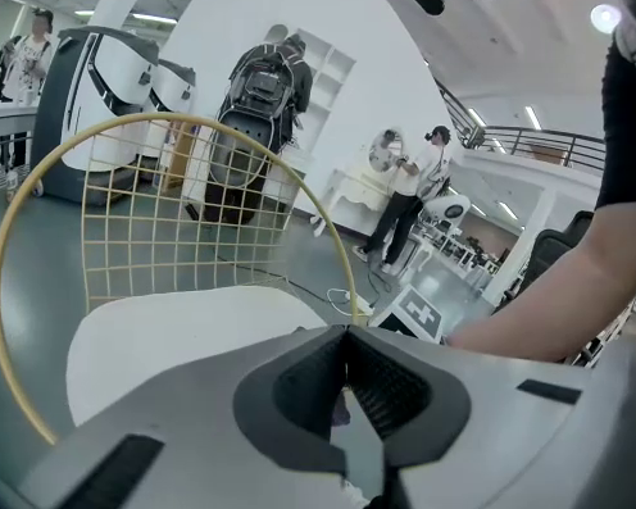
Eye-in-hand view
Q: Tell me the distance from the viewpoint to the spot at column 305, row 236. (in feet) Just the number.
A: 6.2
Q: Need to know the nearer one: the spot at column 454, row 107 or the seat at column 175, row 336.
A: seat at column 175, row 336
Q: Where along the depth axis is the spot at column 358, row 232, counting from the camera, in feet? Just the number.
A: 8.0
Q: Where along the depth axis is the spot at column 331, row 133, counting from the camera, in feet? Just the number.
A: 5.9
Q: At what distance from the camera does the spot at column 490, row 178 appear, in feet? Just the number.
A: 10.6
Q: Tell me how far into the scene the spot at column 413, row 73 sits, measured from the camera. (in feet) Just the number.
A: 5.1
Q: how far apart the spot at column 413, row 73 and the seat at column 175, row 336
(in feet) Just the number.
A: 9.6
